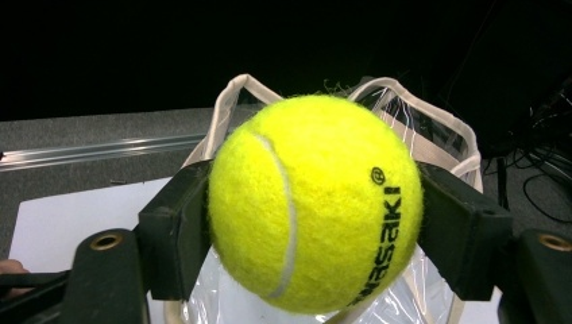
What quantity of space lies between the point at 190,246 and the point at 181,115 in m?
1.437

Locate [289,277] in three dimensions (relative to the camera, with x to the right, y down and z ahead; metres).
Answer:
(0.001, 0.028, 0.072)

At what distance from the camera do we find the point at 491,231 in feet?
0.217

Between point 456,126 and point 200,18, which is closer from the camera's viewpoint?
point 456,126

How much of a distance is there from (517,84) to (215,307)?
144.8cm

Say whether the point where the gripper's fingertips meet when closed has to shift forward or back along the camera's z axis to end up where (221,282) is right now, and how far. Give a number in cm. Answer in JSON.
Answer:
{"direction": "forward", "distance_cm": 19.5}

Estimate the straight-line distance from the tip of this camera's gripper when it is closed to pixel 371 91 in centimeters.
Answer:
25.3

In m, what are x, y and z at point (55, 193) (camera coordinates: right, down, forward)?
(-0.851, 0.119, 1.079)

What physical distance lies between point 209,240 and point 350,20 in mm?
1260

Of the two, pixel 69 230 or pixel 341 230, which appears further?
pixel 69 230

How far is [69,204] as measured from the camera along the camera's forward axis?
333 millimetres

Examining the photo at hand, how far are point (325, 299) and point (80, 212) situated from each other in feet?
1.160

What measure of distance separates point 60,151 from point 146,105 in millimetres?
383

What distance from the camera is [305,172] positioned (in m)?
0.067

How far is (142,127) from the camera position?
4.359 feet

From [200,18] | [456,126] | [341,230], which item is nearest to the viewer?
[341,230]

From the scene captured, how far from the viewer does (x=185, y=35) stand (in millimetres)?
1057

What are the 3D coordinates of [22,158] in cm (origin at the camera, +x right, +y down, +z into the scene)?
(-103.1, -1.1, 114.1)

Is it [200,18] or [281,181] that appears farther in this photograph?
[200,18]

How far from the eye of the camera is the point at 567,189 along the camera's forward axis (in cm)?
139.2

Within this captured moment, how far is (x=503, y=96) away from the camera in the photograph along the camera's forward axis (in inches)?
49.71

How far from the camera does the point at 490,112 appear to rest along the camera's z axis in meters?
1.346

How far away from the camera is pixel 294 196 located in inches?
2.62

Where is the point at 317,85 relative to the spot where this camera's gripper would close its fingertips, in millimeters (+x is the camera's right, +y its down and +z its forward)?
(146, -370, 1294)

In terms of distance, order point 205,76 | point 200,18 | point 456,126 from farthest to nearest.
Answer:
point 205,76
point 200,18
point 456,126

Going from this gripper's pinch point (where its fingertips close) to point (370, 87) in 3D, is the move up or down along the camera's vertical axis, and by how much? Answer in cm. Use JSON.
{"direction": "up", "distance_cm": 8.3}

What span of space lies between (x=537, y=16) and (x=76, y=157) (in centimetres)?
180.3
